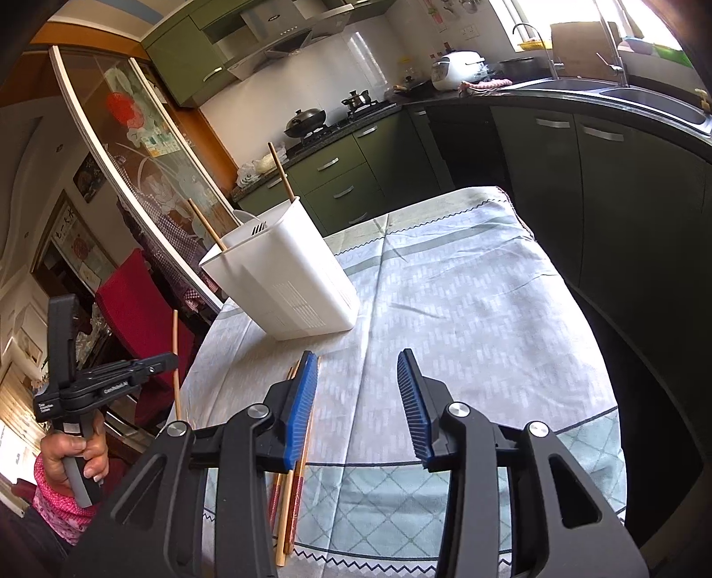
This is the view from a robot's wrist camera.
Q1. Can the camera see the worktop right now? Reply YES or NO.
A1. YES

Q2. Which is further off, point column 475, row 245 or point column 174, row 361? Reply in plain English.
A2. Point column 475, row 245 is farther.

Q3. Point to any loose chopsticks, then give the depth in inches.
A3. column 289, row 479, 8.3 in

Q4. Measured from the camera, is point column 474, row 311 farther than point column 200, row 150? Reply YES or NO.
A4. NO

